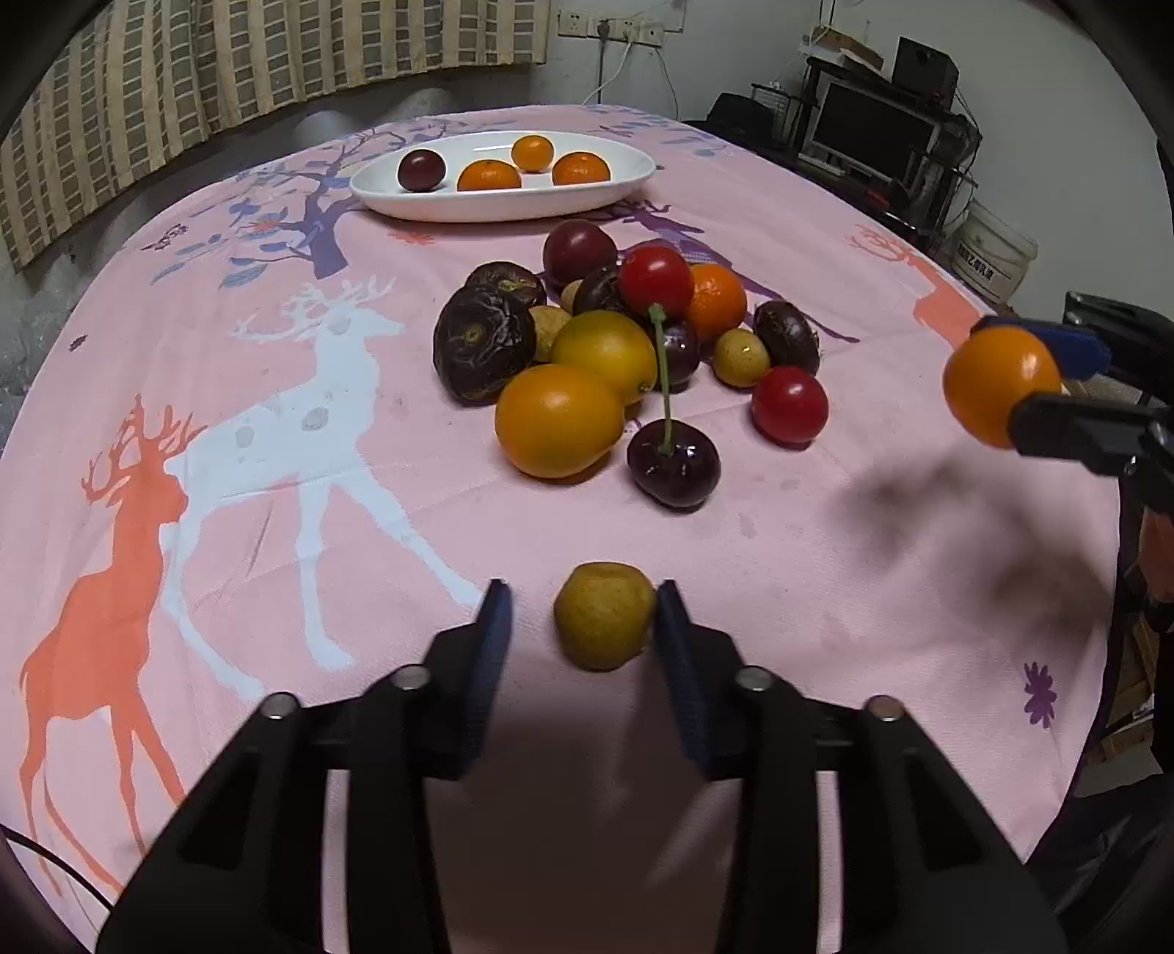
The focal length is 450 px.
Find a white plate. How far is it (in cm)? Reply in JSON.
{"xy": [507, 210], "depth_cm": 24.5}
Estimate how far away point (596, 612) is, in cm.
10.6
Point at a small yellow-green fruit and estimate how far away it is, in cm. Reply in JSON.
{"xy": [604, 615], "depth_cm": 10.6}
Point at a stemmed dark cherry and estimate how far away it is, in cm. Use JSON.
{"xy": [673, 463], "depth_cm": 13.4}
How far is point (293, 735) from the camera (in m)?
0.057
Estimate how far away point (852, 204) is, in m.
0.785
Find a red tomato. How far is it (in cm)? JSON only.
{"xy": [789, 404], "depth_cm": 15.7}
